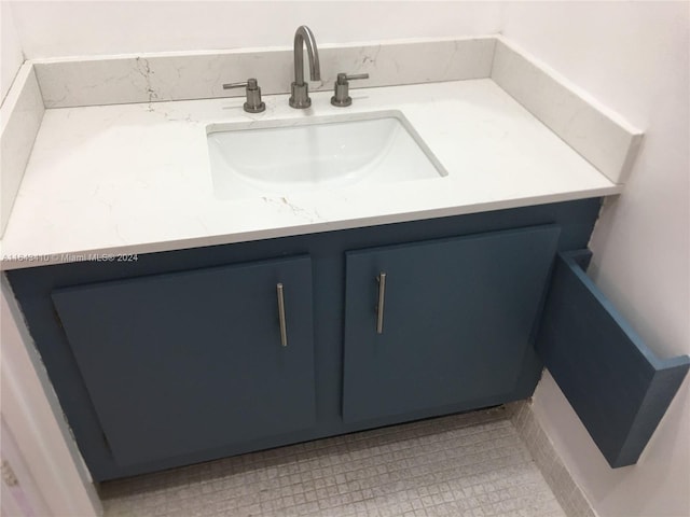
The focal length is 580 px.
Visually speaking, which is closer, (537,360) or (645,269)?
(645,269)

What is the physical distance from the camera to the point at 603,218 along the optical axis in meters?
1.22

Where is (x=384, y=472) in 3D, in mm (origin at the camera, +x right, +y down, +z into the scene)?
(105, 570, 1548)

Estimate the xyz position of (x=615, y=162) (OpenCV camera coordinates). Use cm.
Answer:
(53, -19, 113)

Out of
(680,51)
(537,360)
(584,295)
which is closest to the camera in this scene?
(680,51)

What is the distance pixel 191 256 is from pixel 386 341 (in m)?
0.48

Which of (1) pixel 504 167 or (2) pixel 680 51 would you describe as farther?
(1) pixel 504 167

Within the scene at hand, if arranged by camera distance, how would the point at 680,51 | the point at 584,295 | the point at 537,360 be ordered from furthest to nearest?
the point at 537,360 → the point at 584,295 → the point at 680,51

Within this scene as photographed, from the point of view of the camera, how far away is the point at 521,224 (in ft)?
3.91

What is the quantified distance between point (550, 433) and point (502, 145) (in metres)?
0.77

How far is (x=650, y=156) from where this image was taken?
1069mm

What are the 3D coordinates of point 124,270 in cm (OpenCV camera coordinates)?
(-39, 2, 104)

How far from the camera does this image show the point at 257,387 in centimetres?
127

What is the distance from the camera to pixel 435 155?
1.24 meters

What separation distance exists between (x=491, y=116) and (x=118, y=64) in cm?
88

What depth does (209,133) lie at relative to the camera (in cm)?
135

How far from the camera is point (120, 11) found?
129cm

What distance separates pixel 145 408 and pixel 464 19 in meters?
1.20

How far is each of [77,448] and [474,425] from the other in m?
1.04

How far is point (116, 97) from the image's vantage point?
1373mm

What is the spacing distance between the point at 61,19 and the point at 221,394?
0.89m

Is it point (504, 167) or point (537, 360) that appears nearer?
point (504, 167)

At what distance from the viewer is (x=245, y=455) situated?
1591mm
